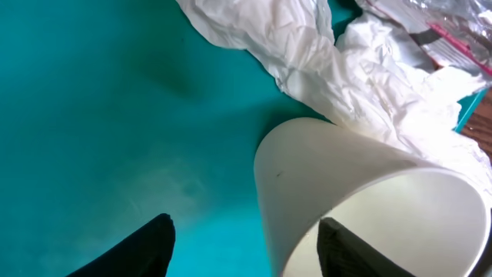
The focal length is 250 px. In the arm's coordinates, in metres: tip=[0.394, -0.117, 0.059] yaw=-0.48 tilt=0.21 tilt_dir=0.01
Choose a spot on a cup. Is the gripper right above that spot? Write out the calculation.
Cup: at (369, 185)
Spot straight below the gripper: (226, 159)
Offset right in the picture ≈ 0.031 m
Offset up in the picture ≈ 0.030 m, ignoring height (the point only appears below the landing spot because of the viewpoint)
Picture right, in the arm's axes = (cos(yaw), sin(yaw)) = (cos(-0.48), sin(-0.48)) = (0.887, -0.462)
Picture up, in the arm's axes = (-sin(yaw), cos(yaw)) = (0.462, 0.887)
Move = offset right · picture right + offset up · picture up = 0.031 · (0.887, -0.462) + 0.030 · (0.462, 0.887) = (0.041, 0.012) m
Target = tip + move = (0.394, -0.117) + (0.041, 0.012) = (0.435, -0.105) m
Distance to move = √(0.041² + 0.012²) = 0.043 m
Lined up (within 0.02 m)? 0.043 ≥ 0.02, so no
